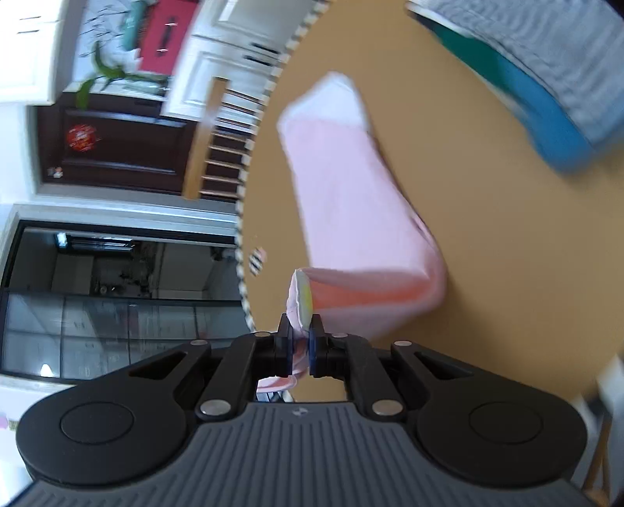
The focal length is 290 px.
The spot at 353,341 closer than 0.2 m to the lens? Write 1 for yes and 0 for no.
1

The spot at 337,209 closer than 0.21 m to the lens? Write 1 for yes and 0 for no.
0

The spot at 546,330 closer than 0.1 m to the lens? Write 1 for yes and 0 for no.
0

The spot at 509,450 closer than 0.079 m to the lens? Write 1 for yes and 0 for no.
1

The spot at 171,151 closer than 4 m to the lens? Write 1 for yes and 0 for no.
1

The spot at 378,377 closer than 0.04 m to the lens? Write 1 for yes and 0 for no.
0

